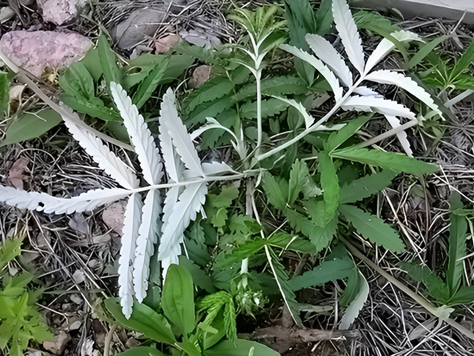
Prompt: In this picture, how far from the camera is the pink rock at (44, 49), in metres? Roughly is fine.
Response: about 0.27 m

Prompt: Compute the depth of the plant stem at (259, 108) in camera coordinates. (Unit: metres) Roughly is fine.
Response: about 0.25 m

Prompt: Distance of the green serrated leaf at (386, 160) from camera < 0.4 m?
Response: yes

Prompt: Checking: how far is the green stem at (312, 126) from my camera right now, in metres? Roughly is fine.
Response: about 0.24 m

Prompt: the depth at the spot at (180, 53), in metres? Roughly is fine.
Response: about 0.26 m

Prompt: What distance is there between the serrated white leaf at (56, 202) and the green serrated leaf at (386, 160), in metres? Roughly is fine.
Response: about 0.12 m

